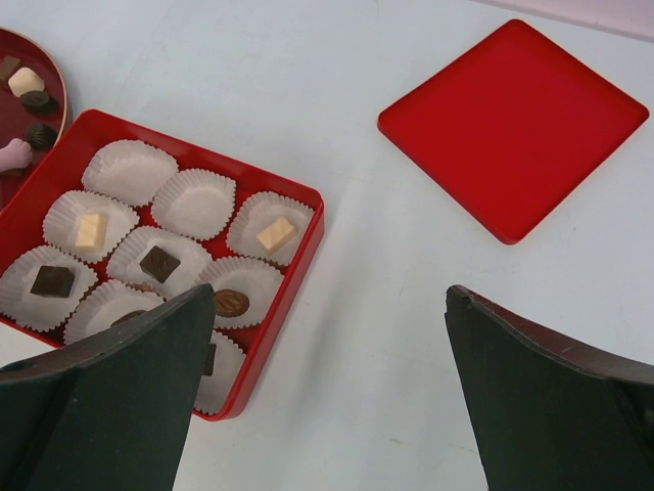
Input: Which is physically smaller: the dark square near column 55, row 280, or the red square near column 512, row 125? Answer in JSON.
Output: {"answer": "dark square"}
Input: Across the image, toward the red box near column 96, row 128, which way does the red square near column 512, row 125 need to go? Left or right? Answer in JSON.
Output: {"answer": "left"}
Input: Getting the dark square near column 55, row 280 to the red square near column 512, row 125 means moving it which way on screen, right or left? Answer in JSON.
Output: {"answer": "right"}
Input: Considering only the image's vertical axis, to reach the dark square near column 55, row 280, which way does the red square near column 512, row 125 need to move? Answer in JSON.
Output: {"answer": "down"}
